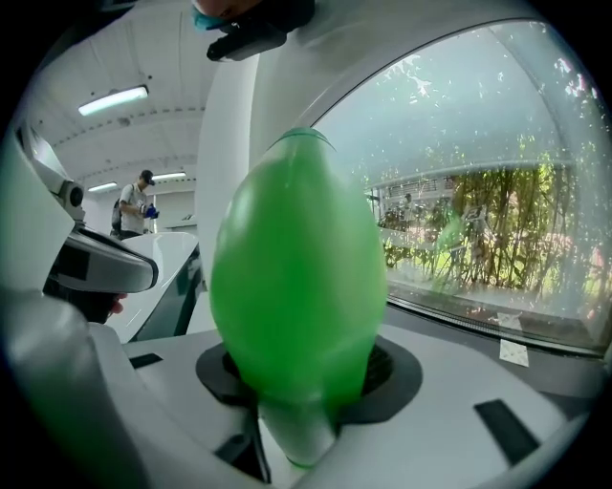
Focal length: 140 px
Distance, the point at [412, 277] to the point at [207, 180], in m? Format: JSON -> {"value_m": 0.705}
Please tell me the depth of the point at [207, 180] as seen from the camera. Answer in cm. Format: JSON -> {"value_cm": 44.3}
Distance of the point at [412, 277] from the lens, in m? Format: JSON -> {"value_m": 0.298}
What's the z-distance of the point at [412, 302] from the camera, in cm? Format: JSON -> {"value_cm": 22.6}
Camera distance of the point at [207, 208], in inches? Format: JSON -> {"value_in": 17.8}
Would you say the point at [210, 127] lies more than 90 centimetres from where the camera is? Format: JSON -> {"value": false}
